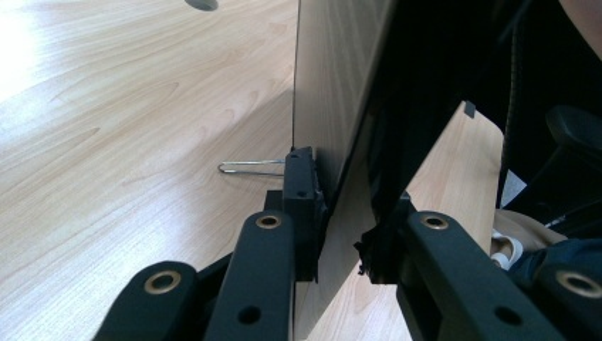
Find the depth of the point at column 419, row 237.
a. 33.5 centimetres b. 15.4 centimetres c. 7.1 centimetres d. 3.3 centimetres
c
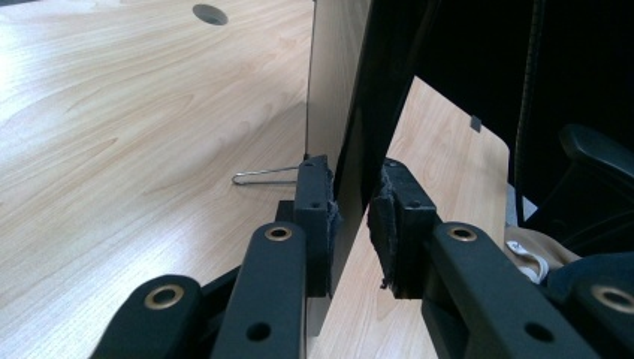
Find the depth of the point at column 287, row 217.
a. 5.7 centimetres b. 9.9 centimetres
b
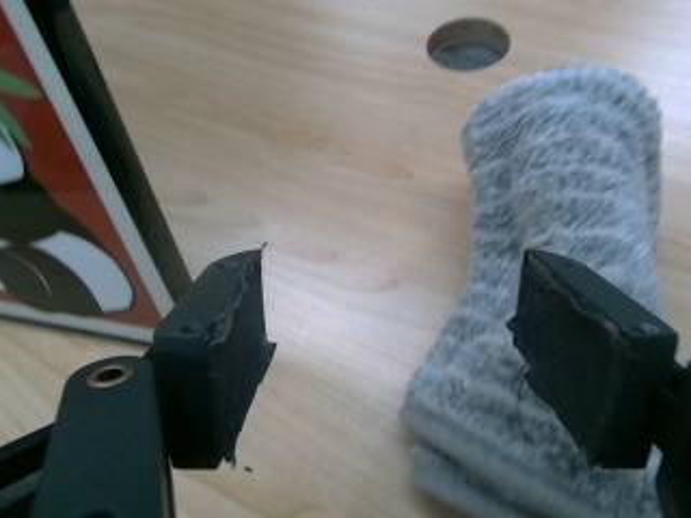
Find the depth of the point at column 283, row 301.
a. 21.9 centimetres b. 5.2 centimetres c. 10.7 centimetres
a
